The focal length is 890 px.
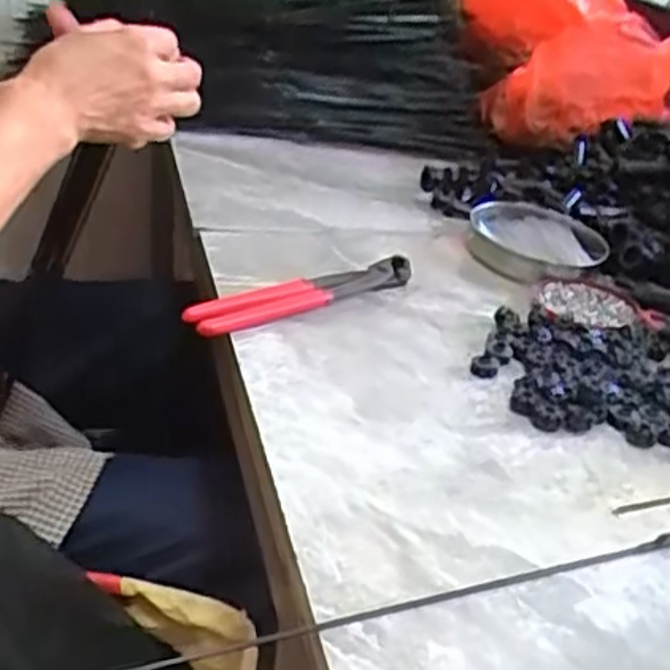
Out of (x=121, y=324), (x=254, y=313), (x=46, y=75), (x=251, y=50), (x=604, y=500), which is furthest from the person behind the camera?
(x=251, y=50)

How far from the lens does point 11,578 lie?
1.815 feet

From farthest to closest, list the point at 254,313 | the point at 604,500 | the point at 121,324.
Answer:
1. the point at 121,324
2. the point at 254,313
3. the point at 604,500

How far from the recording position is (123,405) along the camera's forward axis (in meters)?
0.887

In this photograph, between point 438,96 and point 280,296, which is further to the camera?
point 438,96

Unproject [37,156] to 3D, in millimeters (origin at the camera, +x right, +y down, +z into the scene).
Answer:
(-200, -120, 592)

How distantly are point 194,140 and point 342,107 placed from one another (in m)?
0.185

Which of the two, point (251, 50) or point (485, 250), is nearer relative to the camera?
point (485, 250)

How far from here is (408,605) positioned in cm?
42.0

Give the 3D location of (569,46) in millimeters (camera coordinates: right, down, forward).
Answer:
(256, -316, 995)

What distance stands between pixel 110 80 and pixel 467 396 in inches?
13.06

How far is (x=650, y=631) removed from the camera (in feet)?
1.407

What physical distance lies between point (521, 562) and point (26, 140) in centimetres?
40.8

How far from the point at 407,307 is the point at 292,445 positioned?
21.3 cm

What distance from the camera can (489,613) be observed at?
425 millimetres

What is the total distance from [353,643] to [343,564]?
50mm

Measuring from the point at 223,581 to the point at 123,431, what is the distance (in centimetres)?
26.9

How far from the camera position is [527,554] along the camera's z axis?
1.515 feet

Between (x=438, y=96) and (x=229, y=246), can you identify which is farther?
(x=438, y=96)

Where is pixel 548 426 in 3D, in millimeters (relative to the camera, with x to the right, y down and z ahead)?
(134, 57, 567)

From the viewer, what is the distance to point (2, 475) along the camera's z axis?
68.0cm

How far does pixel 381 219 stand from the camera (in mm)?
854

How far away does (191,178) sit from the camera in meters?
0.907
